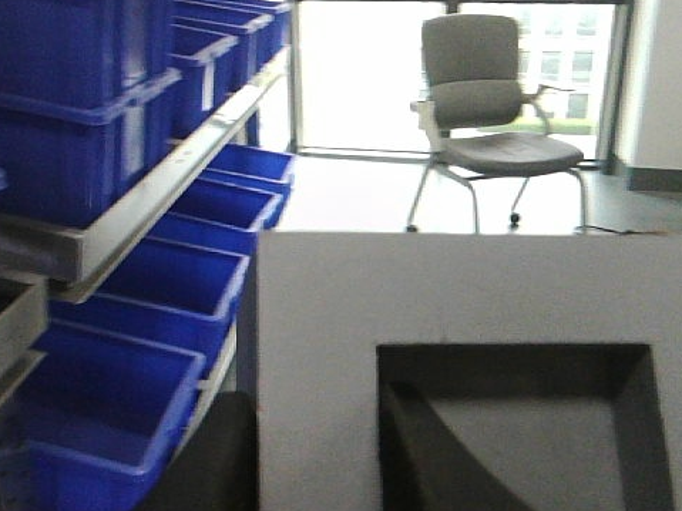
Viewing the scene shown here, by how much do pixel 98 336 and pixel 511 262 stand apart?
4.324 ft

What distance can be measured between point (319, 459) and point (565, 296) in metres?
0.05

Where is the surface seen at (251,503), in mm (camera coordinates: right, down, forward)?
(-14, 39, 111)

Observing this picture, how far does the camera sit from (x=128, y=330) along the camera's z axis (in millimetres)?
1480

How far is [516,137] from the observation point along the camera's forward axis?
275.4 cm

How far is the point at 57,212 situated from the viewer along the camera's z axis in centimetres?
92.6

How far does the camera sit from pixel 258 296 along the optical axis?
12.1 cm

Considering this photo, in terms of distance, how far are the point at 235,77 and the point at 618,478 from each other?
1710mm

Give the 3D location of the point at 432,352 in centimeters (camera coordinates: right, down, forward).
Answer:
(1.7, 1.8, 12.9)

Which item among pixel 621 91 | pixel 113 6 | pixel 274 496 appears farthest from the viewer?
pixel 621 91

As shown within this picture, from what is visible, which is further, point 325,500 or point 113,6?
point 113,6

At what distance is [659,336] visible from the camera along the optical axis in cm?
12.9

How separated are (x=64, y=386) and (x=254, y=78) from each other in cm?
98.7

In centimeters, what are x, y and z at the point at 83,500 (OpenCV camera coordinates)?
(-40.2, 38.3, 108.8)

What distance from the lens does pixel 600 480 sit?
131 millimetres

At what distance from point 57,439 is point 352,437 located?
1323 mm

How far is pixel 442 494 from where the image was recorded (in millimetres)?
85

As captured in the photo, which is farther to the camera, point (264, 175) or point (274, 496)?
point (264, 175)

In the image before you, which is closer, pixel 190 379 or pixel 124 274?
pixel 190 379

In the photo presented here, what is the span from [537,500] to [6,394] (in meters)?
0.70

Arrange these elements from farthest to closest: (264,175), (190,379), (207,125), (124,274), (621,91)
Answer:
(621,91), (264,175), (124,274), (207,125), (190,379)

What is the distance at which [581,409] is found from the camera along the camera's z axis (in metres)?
0.13

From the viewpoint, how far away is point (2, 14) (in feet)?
2.66
